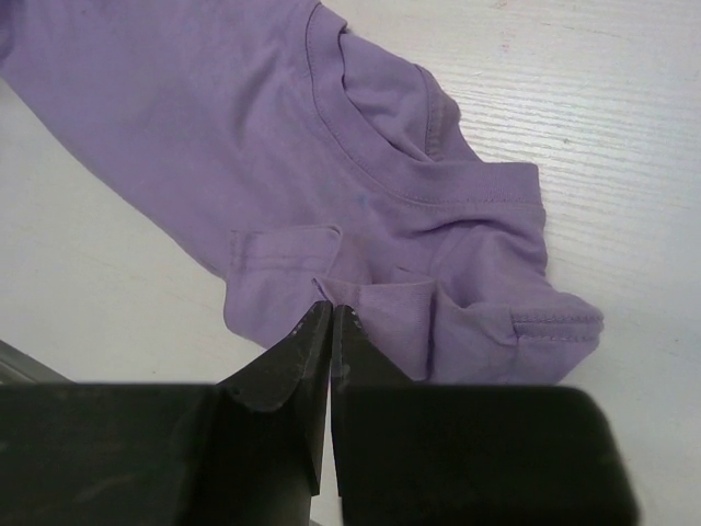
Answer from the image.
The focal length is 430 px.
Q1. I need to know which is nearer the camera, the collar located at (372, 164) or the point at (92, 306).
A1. The collar located at (372, 164)

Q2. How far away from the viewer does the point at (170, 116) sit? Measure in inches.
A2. ~10.7 in

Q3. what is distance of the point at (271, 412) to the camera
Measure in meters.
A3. ~0.049 m

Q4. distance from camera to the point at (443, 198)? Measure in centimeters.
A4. ~20.7 cm

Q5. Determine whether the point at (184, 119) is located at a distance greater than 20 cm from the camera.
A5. Yes

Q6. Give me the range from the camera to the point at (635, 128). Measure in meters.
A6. ~0.192 m

